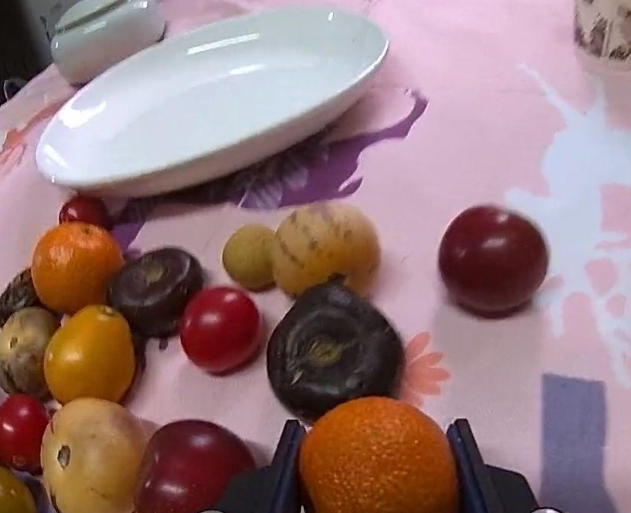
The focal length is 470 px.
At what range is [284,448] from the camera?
3.96 inches

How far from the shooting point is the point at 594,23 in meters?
0.266

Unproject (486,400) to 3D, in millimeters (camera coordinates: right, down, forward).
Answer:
(56, 47, 143)

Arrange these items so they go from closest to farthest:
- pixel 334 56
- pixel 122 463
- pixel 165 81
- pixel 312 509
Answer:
pixel 312 509 < pixel 122 463 < pixel 334 56 < pixel 165 81

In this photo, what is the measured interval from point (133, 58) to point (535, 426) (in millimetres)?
415

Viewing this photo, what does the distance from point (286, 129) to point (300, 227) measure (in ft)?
0.256

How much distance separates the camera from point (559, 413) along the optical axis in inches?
5.21

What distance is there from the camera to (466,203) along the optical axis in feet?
0.683

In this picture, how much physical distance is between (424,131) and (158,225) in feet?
0.510

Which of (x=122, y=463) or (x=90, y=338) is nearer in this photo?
(x=122, y=463)

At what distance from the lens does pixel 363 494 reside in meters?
0.084

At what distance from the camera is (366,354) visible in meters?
0.142

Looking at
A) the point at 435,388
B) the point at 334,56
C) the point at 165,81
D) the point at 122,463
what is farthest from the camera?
the point at 165,81

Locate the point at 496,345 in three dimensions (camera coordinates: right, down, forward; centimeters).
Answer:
(6.4, 3.1, 15.6)

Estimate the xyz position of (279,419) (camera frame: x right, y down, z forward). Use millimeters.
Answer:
(-13, 56, 155)

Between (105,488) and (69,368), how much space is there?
2.03 inches

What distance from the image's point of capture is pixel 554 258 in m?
0.176

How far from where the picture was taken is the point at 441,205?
0.691ft

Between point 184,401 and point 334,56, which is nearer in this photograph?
point 184,401

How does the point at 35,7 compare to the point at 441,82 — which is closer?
the point at 441,82

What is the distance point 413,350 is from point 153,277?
0.358 feet

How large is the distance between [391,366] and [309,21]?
319 millimetres

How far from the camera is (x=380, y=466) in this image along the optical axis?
86 mm
